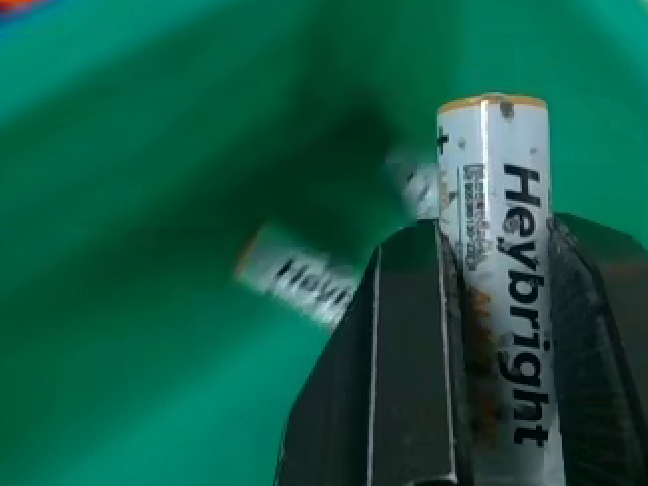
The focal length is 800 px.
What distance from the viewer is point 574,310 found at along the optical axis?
7.7cm

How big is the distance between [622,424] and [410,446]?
0.056 ft

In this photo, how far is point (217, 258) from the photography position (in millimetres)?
167

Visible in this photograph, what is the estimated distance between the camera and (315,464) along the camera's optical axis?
2.48 inches

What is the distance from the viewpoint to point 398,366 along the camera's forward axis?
68 mm

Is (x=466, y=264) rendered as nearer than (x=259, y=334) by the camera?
Yes

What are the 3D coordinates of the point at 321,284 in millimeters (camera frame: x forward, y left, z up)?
(170, 0, -9)

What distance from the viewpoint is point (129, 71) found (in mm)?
106

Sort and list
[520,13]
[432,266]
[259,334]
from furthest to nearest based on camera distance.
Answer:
[259,334], [520,13], [432,266]

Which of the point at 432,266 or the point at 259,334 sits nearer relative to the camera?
the point at 432,266

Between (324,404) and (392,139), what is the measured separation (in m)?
0.12

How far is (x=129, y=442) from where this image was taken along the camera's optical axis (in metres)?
0.16

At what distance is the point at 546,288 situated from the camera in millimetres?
89

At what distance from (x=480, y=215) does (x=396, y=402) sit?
0.105ft

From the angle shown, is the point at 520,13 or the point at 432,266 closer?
the point at 432,266

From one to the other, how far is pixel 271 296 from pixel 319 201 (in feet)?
0.08

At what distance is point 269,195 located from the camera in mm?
171

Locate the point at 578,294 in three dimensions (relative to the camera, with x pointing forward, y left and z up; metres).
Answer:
(0.077, -0.025, -0.005)

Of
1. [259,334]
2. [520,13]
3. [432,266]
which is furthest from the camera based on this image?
[259,334]

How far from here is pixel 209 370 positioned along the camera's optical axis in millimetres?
163

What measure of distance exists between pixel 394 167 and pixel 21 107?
0.10m

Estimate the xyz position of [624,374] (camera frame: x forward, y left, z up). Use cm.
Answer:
(6.4, -2.5, -1.1)

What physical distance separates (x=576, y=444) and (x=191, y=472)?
10.1 cm
